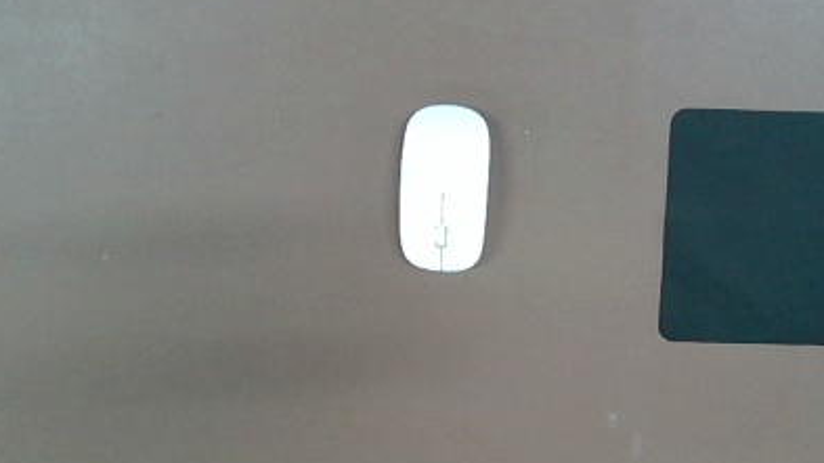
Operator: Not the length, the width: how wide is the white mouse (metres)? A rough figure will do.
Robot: 0.06 m.
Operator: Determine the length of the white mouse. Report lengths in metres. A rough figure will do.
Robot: 0.11 m.
